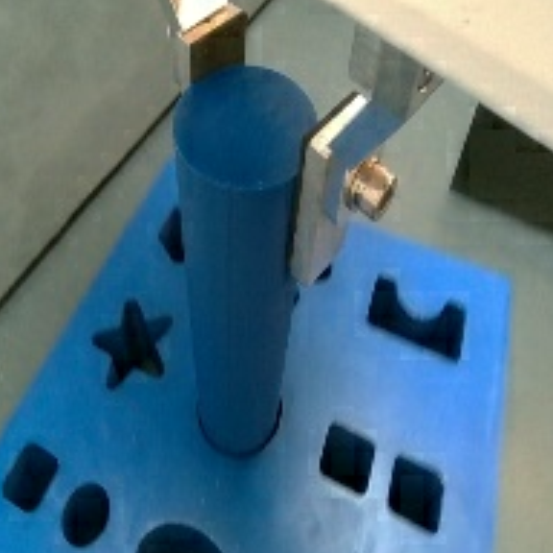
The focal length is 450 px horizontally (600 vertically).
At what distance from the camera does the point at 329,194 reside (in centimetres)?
11.1

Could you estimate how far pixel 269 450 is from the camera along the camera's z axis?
218mm

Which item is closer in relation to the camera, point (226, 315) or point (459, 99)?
point (226, 315)

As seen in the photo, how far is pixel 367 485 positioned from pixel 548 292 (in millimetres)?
201

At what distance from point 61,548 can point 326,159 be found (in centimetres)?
17.6

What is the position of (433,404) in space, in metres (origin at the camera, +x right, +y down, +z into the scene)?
(0.078, 0.048, 0.234)

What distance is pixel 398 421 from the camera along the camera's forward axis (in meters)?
0.228

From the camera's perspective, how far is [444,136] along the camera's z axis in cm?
42.2

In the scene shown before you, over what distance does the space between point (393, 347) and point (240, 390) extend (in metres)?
0.107

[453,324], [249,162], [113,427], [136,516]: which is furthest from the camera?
[453,324]

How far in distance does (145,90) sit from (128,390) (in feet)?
0.855

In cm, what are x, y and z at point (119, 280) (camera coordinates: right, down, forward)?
(-9.5, 0.2, 26.5)

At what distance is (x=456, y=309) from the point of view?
26.7 cm

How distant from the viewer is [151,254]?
27.6 centimetres

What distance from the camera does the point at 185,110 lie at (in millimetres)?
127

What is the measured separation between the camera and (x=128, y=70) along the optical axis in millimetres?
404

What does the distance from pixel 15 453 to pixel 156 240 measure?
4.82 inches

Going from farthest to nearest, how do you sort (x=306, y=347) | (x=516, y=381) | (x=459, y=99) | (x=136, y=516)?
(x=459, y=99), (x=516, y=381), (x=306, y=347), (x=136, y=516)

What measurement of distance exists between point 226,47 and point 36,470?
18.7 cm

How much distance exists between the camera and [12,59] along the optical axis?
1.094 ft

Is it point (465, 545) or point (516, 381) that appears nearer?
point (465, 545)

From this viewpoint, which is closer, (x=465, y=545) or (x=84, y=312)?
(x=465, y=545)

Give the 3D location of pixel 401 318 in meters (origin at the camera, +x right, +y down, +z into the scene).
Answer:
(0.072, 0.018, 0.270)
